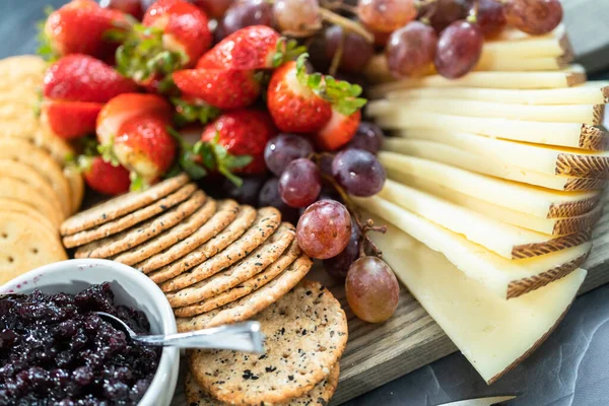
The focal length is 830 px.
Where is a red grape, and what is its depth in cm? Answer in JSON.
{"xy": [371, 289], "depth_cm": 29.6}
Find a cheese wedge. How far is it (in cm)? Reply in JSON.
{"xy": [490, 109], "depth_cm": 33.3}
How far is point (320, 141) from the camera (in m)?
0.345
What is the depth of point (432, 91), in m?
0.361
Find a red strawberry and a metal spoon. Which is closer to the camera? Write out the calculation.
Red strawberry: at (253, 50), depth ≈ 33.2 cm
Metal spoon: at (201, 338), depth ≈ 26.1 cm
Comparison: 26.1 < 33.2
Closer: metal spoon
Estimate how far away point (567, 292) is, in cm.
29.6
